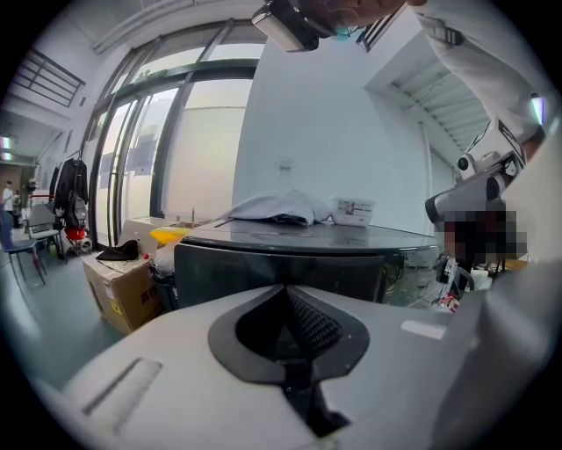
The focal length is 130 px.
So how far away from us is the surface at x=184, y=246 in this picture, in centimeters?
Roughly 11.0 cm.
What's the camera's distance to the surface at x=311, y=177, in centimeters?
Maybe 97.9 cm.
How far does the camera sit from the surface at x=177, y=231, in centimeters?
Approximately 60.5 cm.
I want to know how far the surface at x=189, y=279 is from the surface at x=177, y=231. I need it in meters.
About 0.684 m apart.
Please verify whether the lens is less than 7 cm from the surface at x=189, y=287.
no
